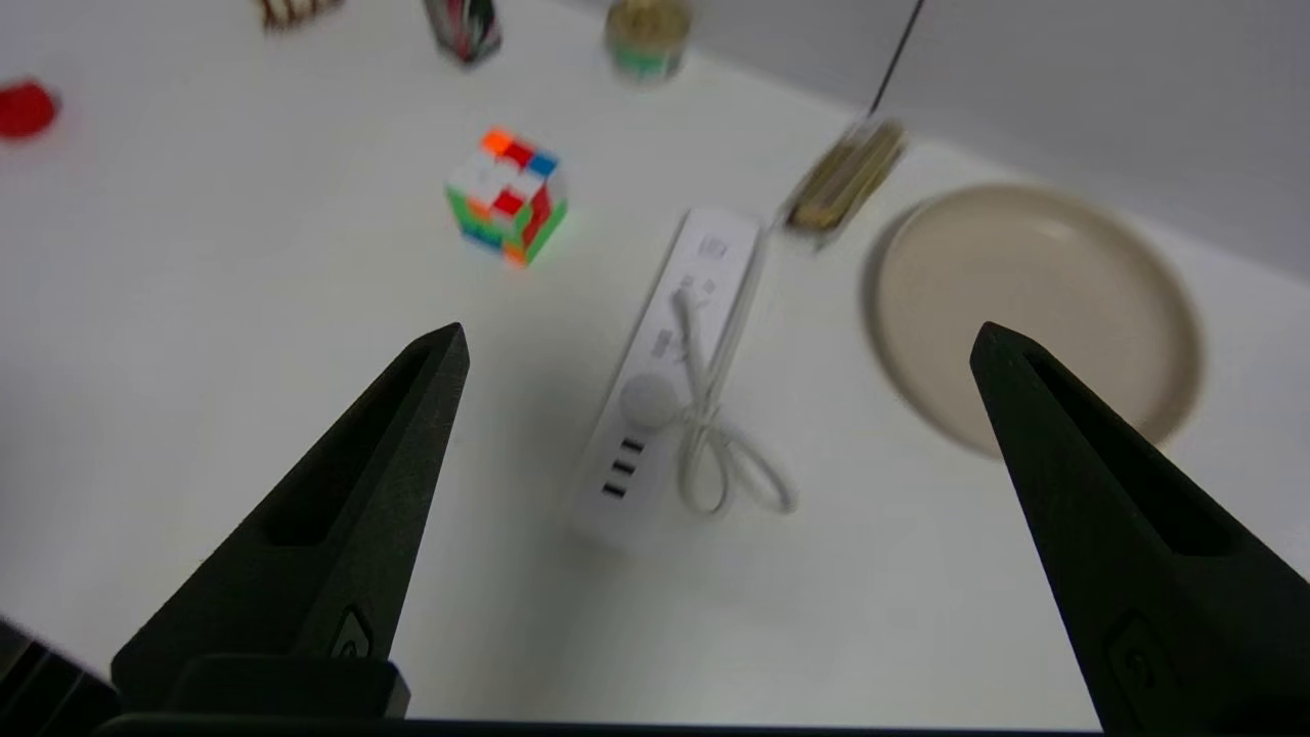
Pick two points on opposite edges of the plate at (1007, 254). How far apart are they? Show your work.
True span: about 20.7 cm
Edge pixels: (871, 330), (1190, 304)
Span in pixels = sqrt((1190 - 871)^2 + (330 - 304)^2) = 320 px
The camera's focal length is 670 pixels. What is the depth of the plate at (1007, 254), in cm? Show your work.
Distance from the camera = focal length * true span / span in pixels = 670 * 20.7 / 320 = 43.3 cm
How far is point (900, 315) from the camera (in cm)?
43.7
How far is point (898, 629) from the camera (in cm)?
37.6
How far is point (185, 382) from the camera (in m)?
0.406
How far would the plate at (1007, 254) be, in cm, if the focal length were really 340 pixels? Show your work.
Distance from the camera = focal length * true span / span in pixels = 340 * 20.7 / 320 = 22.0 cm
